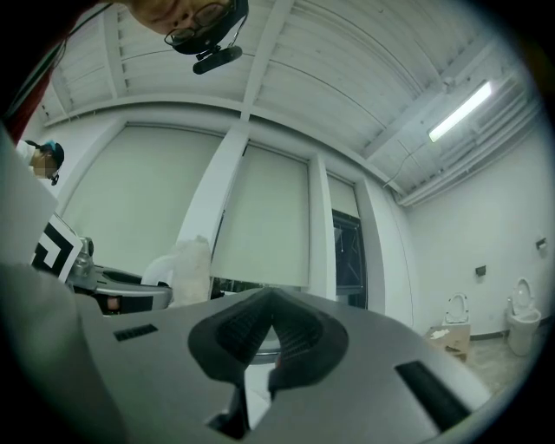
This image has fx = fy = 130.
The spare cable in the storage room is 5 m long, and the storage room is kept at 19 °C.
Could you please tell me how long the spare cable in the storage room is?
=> 5 m
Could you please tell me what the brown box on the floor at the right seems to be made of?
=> Cardboard
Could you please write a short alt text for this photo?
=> A fisheye view of a white room with tall windows covered by pale blinds and a lit tube light on the ceiling.
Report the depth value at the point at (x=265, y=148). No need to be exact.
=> 1.4 m
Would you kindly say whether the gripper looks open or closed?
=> The gripper looks closed, with its fingertips meeting.
